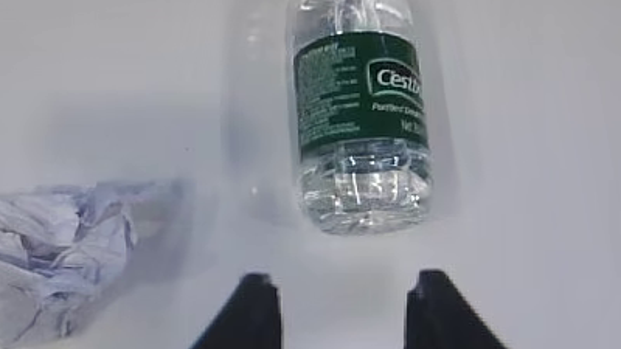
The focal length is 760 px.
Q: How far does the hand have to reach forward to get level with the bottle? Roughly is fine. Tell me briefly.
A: Looks like 0.22 m.
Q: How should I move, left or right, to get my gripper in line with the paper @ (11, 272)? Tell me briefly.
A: That's left.
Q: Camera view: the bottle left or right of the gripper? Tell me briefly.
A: The answer is right.
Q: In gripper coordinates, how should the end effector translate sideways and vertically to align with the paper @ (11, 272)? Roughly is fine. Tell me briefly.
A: It's 0.13 m left and 0.10 m down.
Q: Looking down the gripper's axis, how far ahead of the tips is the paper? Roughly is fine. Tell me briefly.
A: Approx. 0.16 m.
